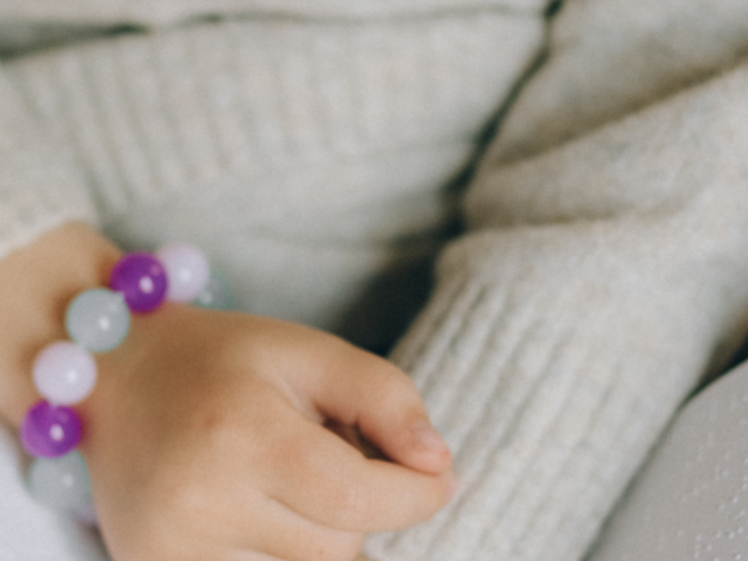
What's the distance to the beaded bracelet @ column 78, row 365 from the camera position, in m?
approx. 0.310 metres
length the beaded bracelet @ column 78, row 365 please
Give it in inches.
approx. 2.0 inches
